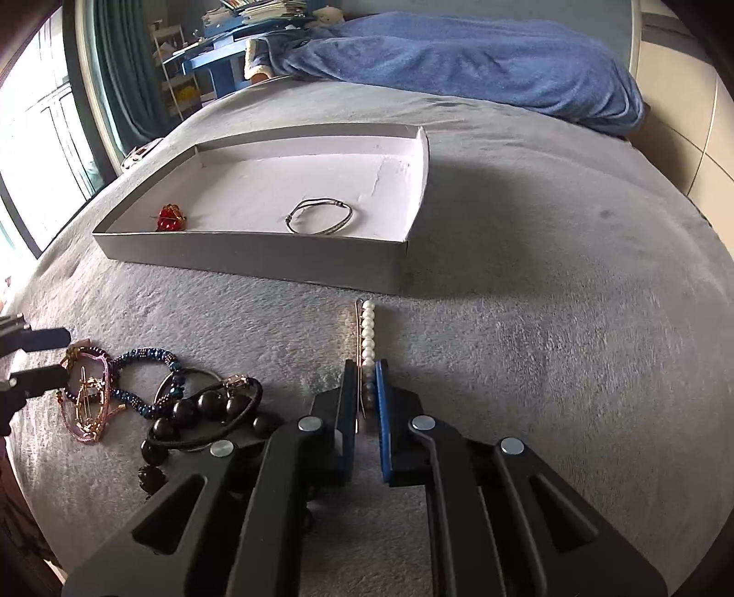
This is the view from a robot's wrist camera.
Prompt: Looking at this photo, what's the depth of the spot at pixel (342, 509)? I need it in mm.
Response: 87

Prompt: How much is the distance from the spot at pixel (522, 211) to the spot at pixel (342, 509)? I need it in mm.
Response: 242

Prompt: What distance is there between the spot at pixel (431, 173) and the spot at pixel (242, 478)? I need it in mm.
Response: 272

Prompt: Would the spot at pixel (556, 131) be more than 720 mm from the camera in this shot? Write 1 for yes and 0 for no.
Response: 0

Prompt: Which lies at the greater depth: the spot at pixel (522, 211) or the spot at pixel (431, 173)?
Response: spot at pixel (431, 173)

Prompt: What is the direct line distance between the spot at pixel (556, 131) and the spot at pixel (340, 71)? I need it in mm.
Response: 693

